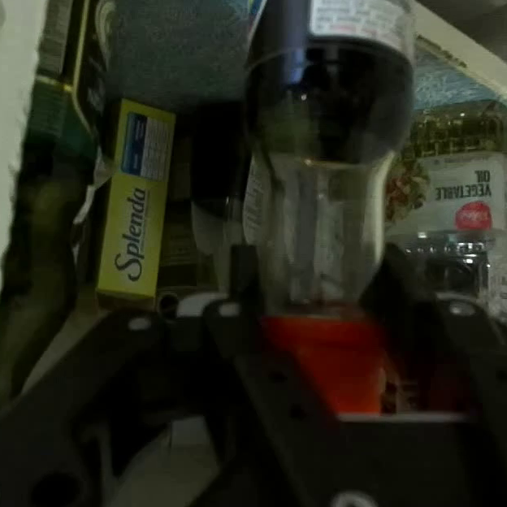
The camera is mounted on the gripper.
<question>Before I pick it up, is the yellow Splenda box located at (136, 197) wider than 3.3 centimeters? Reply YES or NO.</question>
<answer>YES</answer>
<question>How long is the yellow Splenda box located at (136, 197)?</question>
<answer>I'd say 14.7 centimeters.</answer>
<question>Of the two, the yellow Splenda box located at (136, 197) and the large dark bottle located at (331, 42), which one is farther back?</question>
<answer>The yellow Splenda box is farther.</answer>
